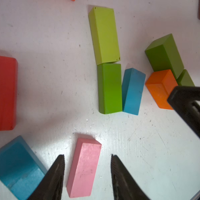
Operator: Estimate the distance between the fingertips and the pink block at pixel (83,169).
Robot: ~4.7 cm
